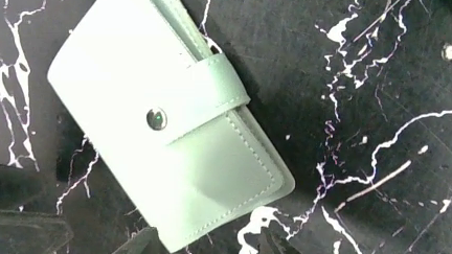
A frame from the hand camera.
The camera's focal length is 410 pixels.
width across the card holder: 0.106 metres
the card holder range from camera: 0.167 metres
